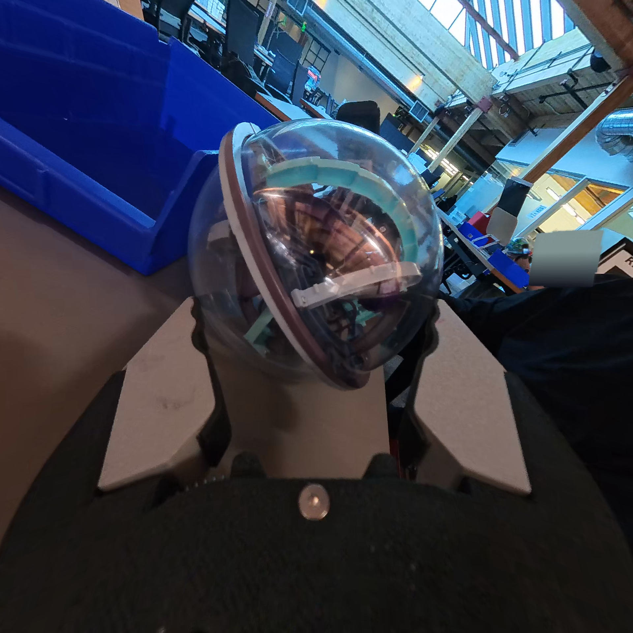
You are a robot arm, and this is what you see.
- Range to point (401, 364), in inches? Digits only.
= 21.5
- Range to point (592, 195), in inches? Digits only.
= 175.7
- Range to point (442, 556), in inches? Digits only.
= 1.7
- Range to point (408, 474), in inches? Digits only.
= 11.4
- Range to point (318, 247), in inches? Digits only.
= 4.2
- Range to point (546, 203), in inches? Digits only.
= 192.5
